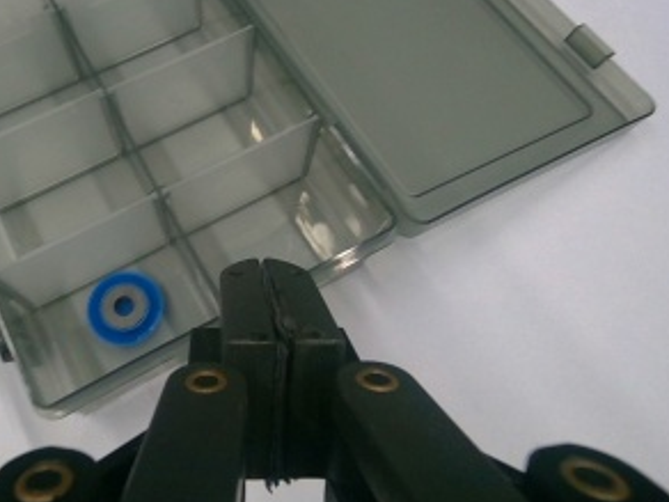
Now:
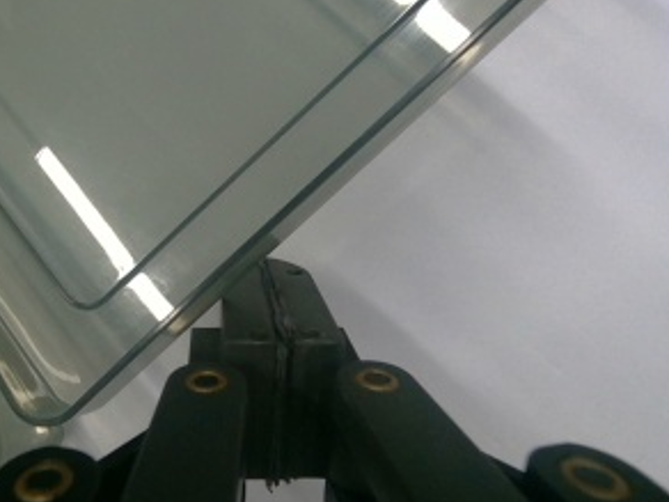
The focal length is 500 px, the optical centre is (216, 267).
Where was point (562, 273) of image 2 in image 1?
[635, 234]
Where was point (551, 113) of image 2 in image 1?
[637, 156]
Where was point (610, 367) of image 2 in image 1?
[655, 282]
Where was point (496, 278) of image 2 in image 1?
[600, 230]
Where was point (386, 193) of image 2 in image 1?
[544, 178]
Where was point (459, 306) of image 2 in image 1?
[579, 240]
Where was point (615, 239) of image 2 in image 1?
[664, 223]
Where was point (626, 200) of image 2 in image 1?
out of view
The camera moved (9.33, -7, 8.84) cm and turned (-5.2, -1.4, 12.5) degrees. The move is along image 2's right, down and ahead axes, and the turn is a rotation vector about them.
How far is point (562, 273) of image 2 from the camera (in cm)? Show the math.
In image 1: (635, 234)
Lens distortion: small
Without the rotation = (635, 234) rotated by (5.2, 1.4, -12.5) degrees = (641, 92)
Shift in y = 92 − 273 = -181 px
Pixels from centre = 92 − 267 = -175 px
Depth = (focal length × move down − pixels from centre × move ahead) / shift = (500 × (-7) − (-175) × 8.84) / (-181) = (-3500 − (-1547)) / (-181) = -1953 / (-181) = 10.8 cm
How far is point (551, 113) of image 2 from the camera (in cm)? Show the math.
In image 1: (637, 156)
Lens distortion: small
Without the rotation = (637, 156) rotated by (5.2, 1.4, -12.5) degrees = (632, 9)
Shift in y = 9 − 113 = -104 px
Pixels from centre = 9 − 267 = -258 px
Depth = (focal length × move down − pixels from centre × move ahead) / shift = (500 × (-7) − (-258) × 8.84) / (-104) = (-3500 − (-2280.72)) / (-104) = -1219.28 / (-104) = 11.7 cm
